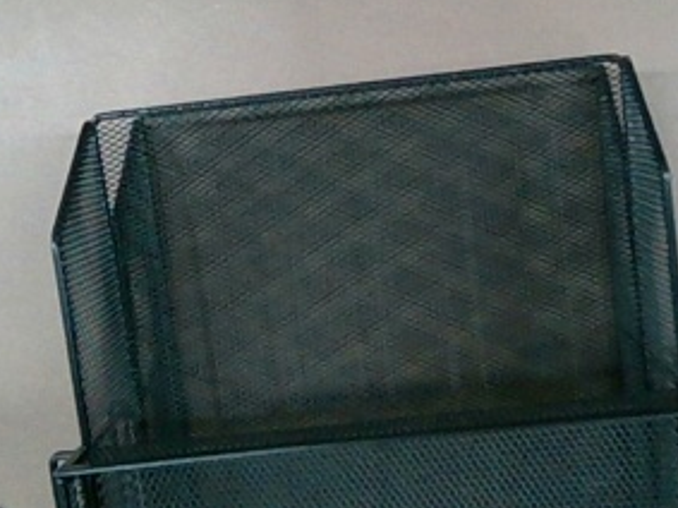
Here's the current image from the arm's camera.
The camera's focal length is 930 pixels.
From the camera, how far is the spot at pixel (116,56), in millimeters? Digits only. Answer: 485
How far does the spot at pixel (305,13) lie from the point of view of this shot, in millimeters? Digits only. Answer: 474
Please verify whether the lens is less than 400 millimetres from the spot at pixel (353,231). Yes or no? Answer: No
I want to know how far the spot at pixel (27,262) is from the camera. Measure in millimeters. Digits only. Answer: 505
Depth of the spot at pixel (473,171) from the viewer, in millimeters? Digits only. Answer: 477
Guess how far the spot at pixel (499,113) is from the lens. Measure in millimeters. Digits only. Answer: 472
